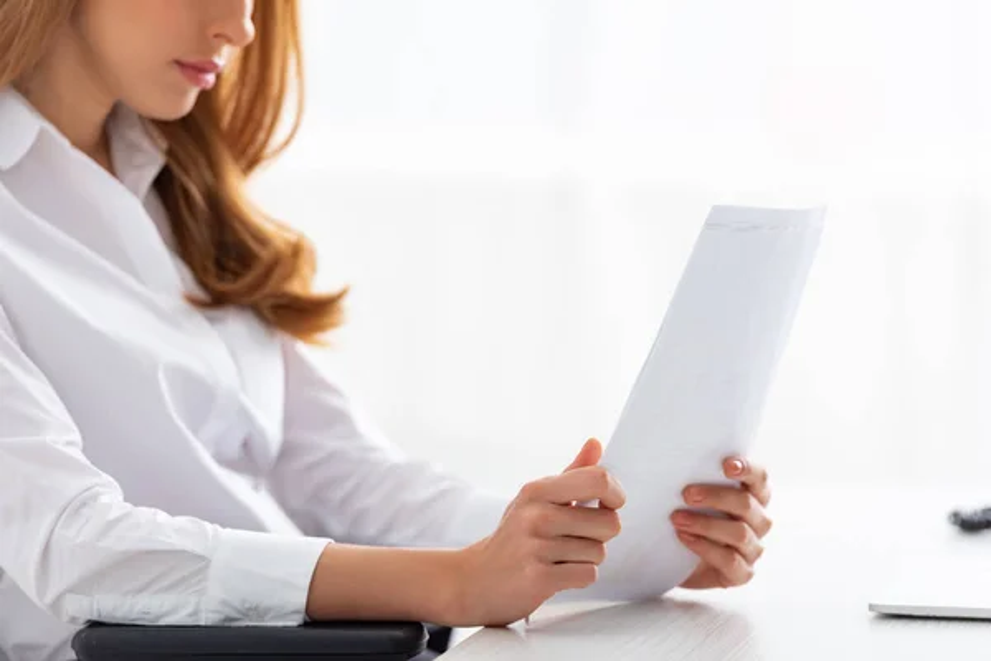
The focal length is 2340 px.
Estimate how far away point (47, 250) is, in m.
1.839
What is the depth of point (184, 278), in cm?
200.7
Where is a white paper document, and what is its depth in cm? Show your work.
Pixel: (702, 385)
Opposite edges: (613, 597), (775, 210)
Span in pixels = sqrt((775 - 613)^2 + (597 - 210)^2) = 420 px
Actual span ≈ 28.0 cm
Distance from the camera = focal length * actual span / span in pixels = 2340 * 28.0 / 420 = 156.0 cm
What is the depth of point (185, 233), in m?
2.053
